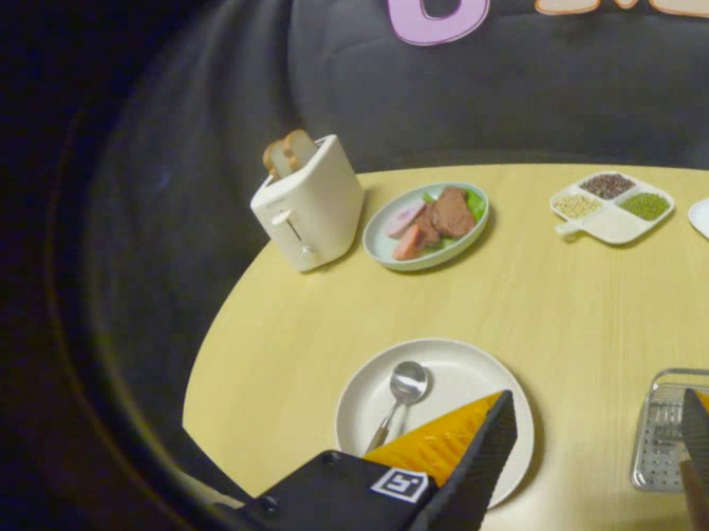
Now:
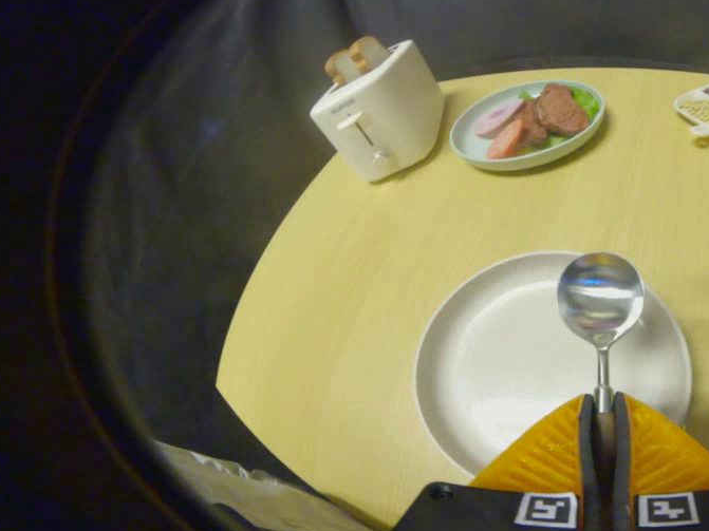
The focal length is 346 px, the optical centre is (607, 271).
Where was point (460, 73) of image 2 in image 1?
[379, 166]
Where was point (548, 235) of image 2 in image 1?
[435, 325]
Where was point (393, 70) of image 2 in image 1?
[318, 168]
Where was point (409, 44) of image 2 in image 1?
[333, 139]
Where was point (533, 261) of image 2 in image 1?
[421, 345]
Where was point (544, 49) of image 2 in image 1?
[451, 144]
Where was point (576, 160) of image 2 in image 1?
[462, 261]
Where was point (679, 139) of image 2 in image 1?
[551, 236]
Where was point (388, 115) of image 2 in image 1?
[313, 213]
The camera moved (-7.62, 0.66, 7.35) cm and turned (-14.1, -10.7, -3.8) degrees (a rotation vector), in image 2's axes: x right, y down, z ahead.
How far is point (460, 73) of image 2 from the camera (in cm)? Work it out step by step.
Match in image 1: (379, 166)
Lens distortion: too large to triangulate
Estimated depth ≈ 65.2 cm
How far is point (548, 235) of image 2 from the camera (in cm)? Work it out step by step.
Match in image 1: (435, 325)
Lens distortion: too large to triangulate
Estimated depth ≈ 34.7 cm
